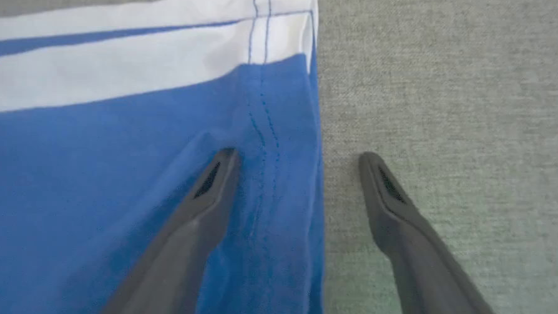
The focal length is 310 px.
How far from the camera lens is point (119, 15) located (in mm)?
117

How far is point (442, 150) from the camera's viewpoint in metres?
0.098

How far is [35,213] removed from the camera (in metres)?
0.109

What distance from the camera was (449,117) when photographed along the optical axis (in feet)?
0.326

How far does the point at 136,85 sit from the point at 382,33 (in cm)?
9.1

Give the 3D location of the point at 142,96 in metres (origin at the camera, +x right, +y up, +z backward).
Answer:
(-0.049, 0.022, -0.111)

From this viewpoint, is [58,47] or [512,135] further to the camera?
[58,47]

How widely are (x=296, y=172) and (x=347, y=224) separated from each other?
23mm

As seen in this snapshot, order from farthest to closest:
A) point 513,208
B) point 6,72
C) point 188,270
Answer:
point 6,72 > point 513,208 > point 188,270

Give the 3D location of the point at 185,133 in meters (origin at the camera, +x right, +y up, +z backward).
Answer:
(-0.032, 0.008, -0.108)

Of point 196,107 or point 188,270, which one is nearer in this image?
point 188,270

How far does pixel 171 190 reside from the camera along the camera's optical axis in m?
0.103

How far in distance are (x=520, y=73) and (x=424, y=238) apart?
7.2 centimetres

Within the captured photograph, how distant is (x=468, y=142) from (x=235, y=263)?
0.083 m

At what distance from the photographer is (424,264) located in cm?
6.8

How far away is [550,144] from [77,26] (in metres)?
0.176

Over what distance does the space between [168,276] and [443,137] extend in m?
0.088

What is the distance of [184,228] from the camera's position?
76 millimetres

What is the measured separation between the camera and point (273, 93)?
0.099 metres

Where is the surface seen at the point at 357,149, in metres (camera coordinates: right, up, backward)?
(0.026, 0.002, -0.101)

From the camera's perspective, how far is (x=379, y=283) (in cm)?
9.4

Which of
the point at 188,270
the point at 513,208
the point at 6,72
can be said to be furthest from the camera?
the point at 6,72

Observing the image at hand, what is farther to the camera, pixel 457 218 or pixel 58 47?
pixel 58 47
